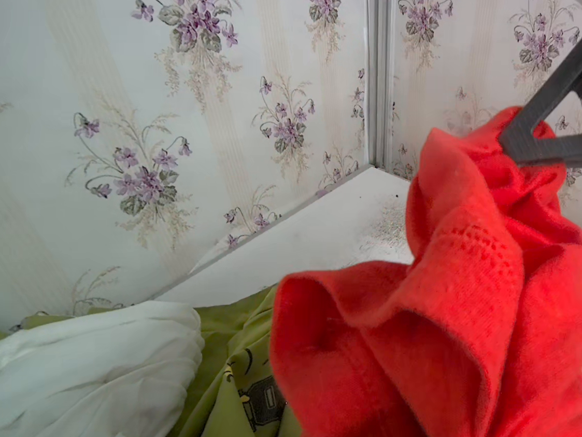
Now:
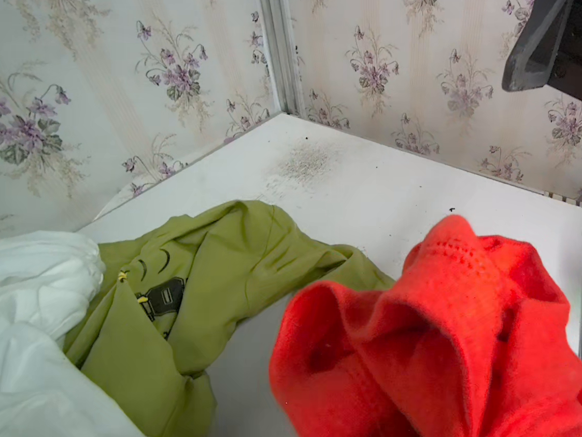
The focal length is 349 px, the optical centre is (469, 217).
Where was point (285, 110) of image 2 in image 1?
[373, 163]
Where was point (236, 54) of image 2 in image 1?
[339, 109]
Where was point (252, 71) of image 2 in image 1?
[350, 125]
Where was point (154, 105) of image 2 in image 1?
[261, 156]
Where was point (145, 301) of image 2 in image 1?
[247, 402]
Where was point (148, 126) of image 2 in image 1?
[253, 178]
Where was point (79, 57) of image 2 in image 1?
[207, 111]
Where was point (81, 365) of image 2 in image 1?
out of view
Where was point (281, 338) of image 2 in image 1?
moved
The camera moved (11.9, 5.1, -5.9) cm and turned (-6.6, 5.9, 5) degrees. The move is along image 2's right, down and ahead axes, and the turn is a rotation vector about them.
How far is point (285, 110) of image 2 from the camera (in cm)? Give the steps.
In image 1: (373, 163)
Lens distortion: small, but non-square pixels can throw off triangulation
Depth ≈ 85.2 cm
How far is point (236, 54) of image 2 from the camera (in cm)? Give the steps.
In image 1: (339, 109)
Lens distortion: small, but non-square pixels can throw off triangulation
Depth ≈ 70.1 cm
